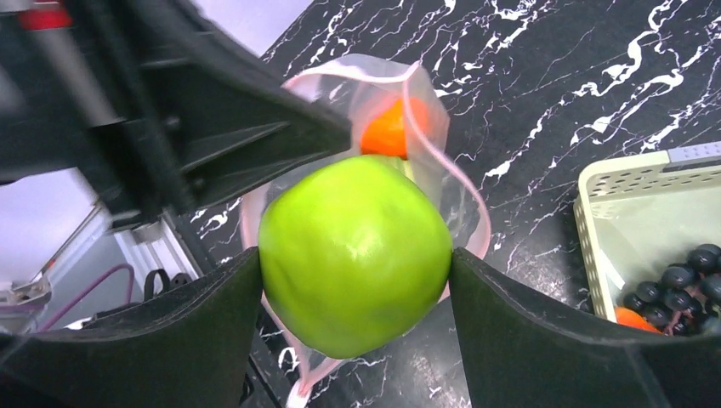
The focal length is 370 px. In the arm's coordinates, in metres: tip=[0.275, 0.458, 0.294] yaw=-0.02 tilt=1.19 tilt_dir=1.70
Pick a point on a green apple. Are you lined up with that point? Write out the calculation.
Green apple: at (356, 242)
Spot straight below the gripper: (356, 254)
Offset right in the image ≈ 0.011 m
Offset up in the image ≈ -0.001 m
Image right, in the arm's axes = (cos(yaw), sin(yaw)) = (cos(-0.02), sin(-0.02)) = (1.000, -0.020)
Image up, in the arm's axes = (-sin(yaw), cos(yaw)) = (0.020, 1.000)
Move = offset right × image right + offset up × image up = 0.011 × (1.000, -0.020) + (-0.001) × (0.020, 1.000) = (0.011, -0.001) m
Target = tip + move = (0.275, 0.458) + (0.011, -0.001) = (0.286, 0.457) m
Distance to move = √(0.011² + (-0.001)²) = 0.011 m
Lined up (within 0.02 m)? 0.011 < 0.02, so yes
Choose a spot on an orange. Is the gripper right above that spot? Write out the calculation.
Orange: at (383, 133)
Spot straight below the gripper: (356, 254)
Offset right in the image ≈ -0.031 m, ignoring height (the point only appears right of the landing spot because of the viewpoint)
Offset up in the image ≈ 0.136 m
Image right, in the arm's axes = (cos(yaw), sin(yaw)) = (cos(-0.02), sin(-0.02)) = (1.000, -0.020)
Image up, in the arm's axes = (-sin(yaw), cos(yaw)) = (0.020, 1.000)
Move = offset right × image right + offset up × image up = -0.031 × (1.000, -0.020) + 0.136 × (0.020, 1.000) = (-0.028, 0.137) m
Target = tip + move = (0.275, 0.458) + (-0.028, 0.137) = (0.247, 0.595) m
Distance to move = √((-0.028)² + 0.137²) = 0.140 m
Lined up (within 0.02 m)? 0.140 ≥ 0.02, so no
